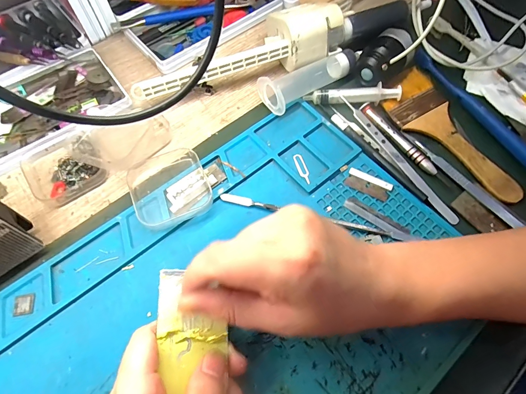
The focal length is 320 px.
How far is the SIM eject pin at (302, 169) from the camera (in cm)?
29.4
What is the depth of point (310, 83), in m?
0.308
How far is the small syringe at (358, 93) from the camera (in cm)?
31.8
